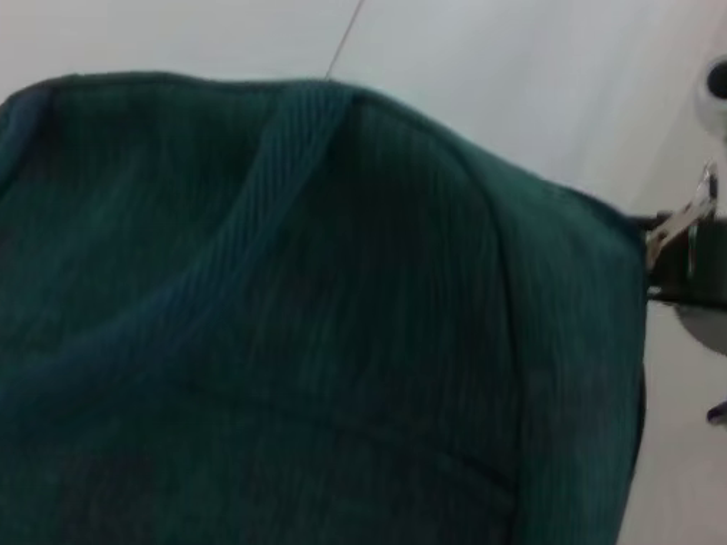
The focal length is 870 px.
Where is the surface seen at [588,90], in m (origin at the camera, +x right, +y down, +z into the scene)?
(0.301, -0.244, 1.183)

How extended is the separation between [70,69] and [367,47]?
11.54 inches

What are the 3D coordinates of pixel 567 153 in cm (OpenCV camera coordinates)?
(28.0, -16.4, 121.4)

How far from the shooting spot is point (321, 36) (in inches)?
26.14

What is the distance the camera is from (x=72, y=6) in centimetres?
47.4

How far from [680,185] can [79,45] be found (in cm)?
131.7

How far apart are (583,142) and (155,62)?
0.84 metres

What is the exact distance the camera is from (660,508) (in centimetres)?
153.2

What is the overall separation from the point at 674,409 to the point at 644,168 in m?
0.42

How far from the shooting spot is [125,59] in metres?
0.52

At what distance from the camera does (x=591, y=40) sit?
44.09 inches

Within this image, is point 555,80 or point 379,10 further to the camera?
point 555,80

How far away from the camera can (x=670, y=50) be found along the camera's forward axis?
55.33 inches

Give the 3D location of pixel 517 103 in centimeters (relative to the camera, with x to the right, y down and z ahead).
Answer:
(17.7, -19.5, 101.0)

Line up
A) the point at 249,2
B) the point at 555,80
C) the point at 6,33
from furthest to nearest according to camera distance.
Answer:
1. the point at 555,80
2. the point at 249,2
3. the point at 6,33

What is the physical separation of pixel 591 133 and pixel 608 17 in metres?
0.18

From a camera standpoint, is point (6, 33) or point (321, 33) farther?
point (321, 33)

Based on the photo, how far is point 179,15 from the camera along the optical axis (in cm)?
53.9

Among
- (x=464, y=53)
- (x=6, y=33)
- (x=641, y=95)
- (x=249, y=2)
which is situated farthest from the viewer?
(x=641, y=95)

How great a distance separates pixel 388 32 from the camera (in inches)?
28.90

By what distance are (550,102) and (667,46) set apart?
0.41m

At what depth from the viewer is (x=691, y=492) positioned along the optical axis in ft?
4.98
